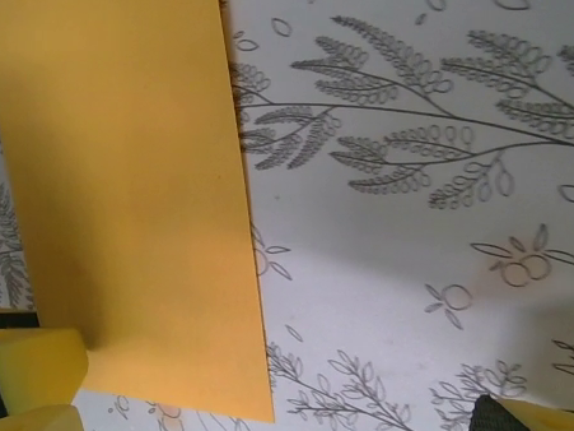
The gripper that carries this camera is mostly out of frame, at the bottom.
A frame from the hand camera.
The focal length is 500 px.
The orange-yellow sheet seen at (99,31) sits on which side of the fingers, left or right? left
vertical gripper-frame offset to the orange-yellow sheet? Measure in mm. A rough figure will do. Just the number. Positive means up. 64
